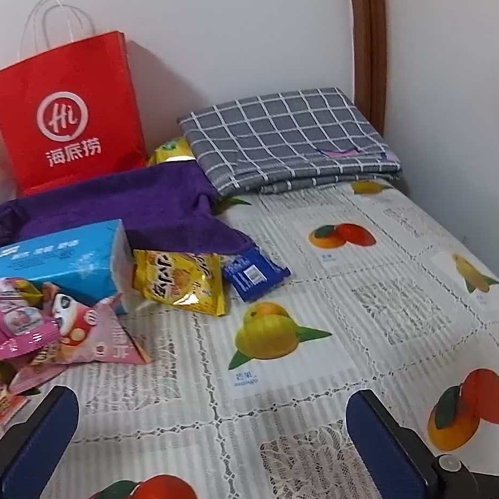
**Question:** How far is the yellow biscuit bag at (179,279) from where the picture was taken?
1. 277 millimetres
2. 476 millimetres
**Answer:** 1

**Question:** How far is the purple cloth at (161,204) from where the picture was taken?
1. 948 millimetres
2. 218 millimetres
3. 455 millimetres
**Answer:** 3

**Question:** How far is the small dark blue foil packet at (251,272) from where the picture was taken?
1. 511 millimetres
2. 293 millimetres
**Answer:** 2

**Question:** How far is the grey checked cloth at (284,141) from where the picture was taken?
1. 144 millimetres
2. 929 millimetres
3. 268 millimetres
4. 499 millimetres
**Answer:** 4

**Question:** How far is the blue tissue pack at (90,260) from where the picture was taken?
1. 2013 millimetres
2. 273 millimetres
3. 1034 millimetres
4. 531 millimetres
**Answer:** 2

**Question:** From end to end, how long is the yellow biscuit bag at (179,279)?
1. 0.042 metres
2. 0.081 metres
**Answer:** 2

